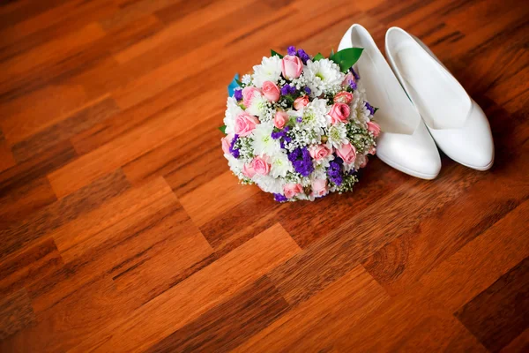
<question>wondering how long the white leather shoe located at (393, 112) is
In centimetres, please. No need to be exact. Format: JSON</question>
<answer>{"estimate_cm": 23}</answer>
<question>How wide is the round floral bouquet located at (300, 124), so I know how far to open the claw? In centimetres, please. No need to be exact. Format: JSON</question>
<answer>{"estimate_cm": 19}</answer>
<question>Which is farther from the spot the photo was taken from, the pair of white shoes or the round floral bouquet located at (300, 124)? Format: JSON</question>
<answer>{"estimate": "pair of white shoes"}</answer>
